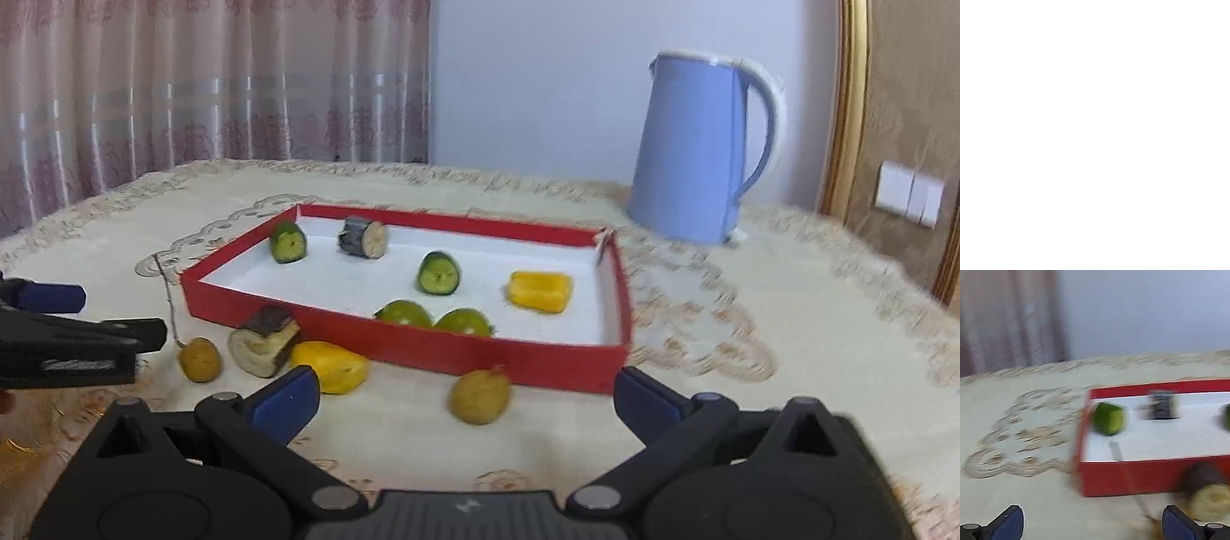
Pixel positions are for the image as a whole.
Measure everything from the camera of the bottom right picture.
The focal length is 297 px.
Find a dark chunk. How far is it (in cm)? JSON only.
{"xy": [1161, 406], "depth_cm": 34.4}
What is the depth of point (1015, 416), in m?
0.431
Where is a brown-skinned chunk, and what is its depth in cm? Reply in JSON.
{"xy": [1209, 493], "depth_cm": 19.3}
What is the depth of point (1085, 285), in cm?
126.3
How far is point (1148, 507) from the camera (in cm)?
22.6
